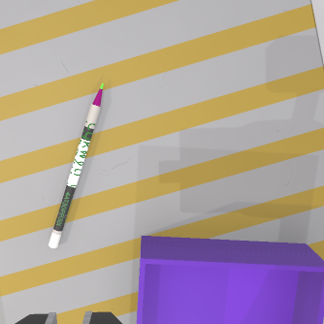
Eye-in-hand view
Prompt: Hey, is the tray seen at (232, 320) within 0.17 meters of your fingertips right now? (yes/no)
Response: No

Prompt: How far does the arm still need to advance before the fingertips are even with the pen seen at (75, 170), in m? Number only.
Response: 0.212

